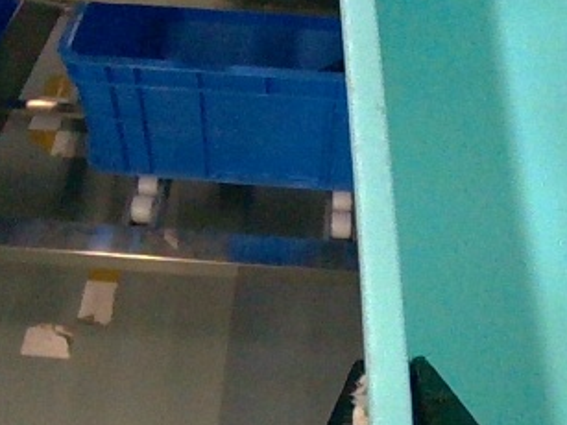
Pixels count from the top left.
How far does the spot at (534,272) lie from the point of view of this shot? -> 17.1 cm
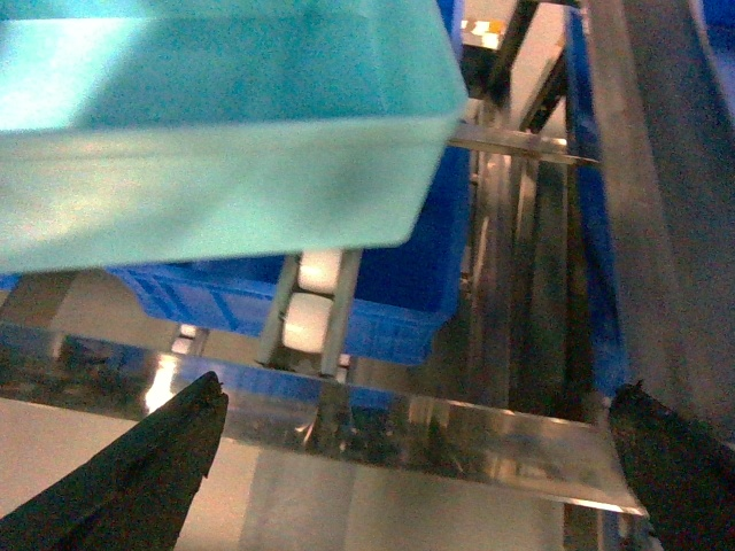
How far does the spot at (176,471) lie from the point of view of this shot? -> 8.0 cm
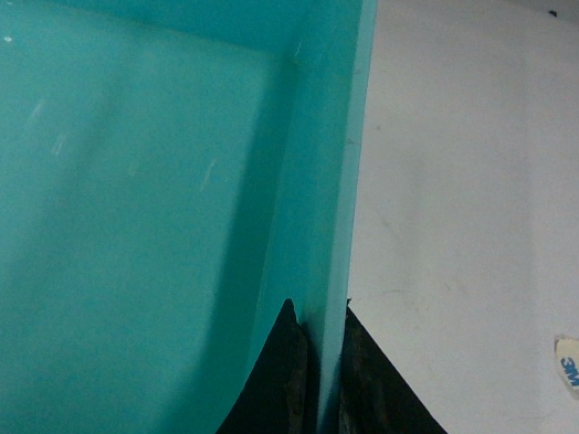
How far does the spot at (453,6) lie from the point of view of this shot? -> 29.7 cm
